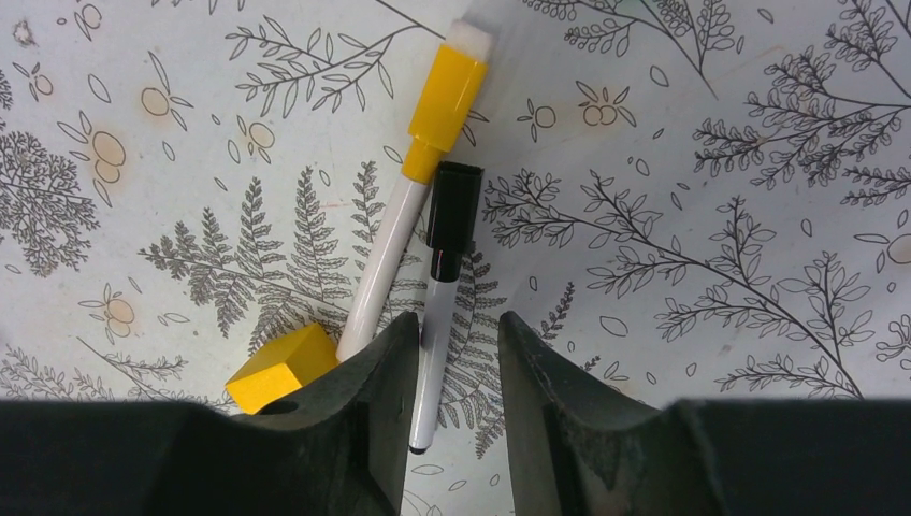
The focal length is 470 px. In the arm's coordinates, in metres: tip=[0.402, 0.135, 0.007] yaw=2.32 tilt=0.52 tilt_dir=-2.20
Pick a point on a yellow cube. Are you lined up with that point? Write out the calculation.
Yellow cube: at (282, 366)
Going straight down, the gripper lands at: (457, 318)
Gap right in the image ≈ -0.050 m
Gap up in the image ≈ -0.008 m
Image right, in the arm's axes = (cos(yaw), sin(yaw)) = (cos(2.32), sin(2.32)) = (-0.681, 0.732)
Image up, in the arm's axes = (-sin(yaw), cos(yaw)) = (-0.732, -0.681)
Move = gap right * image right + gap up * image up = -0.050 * (-0.681, 0.732) + (-0.008) * (-0.732, -0.681) = (0.040, -0.031) m
Goal = tip + move = (0.402, 0.135) + (0.040, -0.031) = (0.442, 0.104) m
Length of the move = sqrt(0.040^2 + (-0.031)^2) = 0.051 m
Lined up (within 0.02 m)? 0.051 >= 0.02, so no
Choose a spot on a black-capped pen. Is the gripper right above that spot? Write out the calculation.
Black-capped pen: at (435, 355)
Going straight down, the gripper lands at: (457, 318)
Gap right in the image ≈ -0.007 m
Gap up in the image ≈ -0.014 m
Image right, in the arm's axes = (cos(yaw), sin(yaw)) = (cos(2.32), sin(2.32)) = (-0.681, 0.732)
Image up, in the arm's axes = (-sin(yaw), cos(yaw)) = (-0.732, -0.681)
Move = gap right * image right + gap up * image up = -0.007 * (-0.681, 0.732) + (-0.014) * (-0.732, -0.681) = (0.015, 0.004) m
Goal = tip + move = (0.402, 0.135) + (0.015, 0.004) = (0.417, 0.139) m
Length of the move = sqrt(0.015^2 + 0.004^2) = 0.016 m
Lined up (within 0.02 m)? 0.016 < 0.02, so yes
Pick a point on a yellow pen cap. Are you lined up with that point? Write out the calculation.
Yellow pen cap: at (446, 97)
Going straight down, the gripper lands at: (457, 318)
Gap right in the image ≈ -0.002 m
Gap up in the image ≈ 0.067 m
Image right, in the arm's axes = (cos(yaw), sin(yaw)) = (cos(2.32), sin(2.32)) = (-0.681, 0.732)
Image up, in the arm's axes = (-sin(yaw), cos(yaw)) = (-0.732, -0.681)
Move = gap right * image right + gap up * image up = -0.002 * (-0.681, 0.732) + 0.067 * (-0.732, -0.681) = (-0.048, -0.047) m
Goal = tip + move = (0.402, 0.135) + (-0.048, -0.047) = (0.354, 0.088) m
Length of the move = sqrt((-0.048)^2 + (-0.047)^2) = 0.067 m
Lined up (within 0.02 m)? 0.067 >= 0.02, so no
